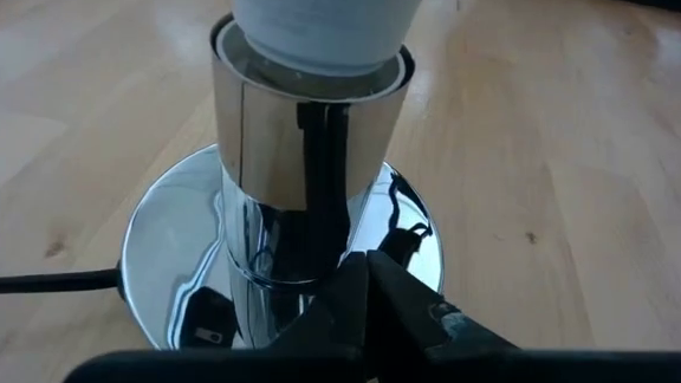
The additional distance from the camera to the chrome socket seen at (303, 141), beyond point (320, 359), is 3.9 cm.
